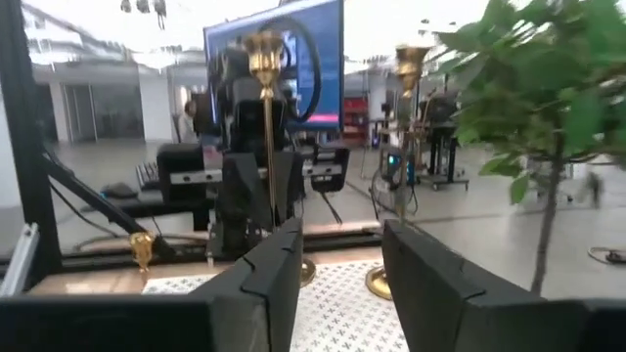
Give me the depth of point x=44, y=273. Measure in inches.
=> 23.9 in.
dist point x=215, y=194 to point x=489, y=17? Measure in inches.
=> 12.0 in.
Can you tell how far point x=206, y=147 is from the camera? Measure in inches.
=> 12.1 in.
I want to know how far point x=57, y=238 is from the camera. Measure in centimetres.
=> 61.0 cm.
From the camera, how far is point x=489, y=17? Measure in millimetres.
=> 284 mm.
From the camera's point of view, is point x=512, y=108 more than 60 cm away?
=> No.
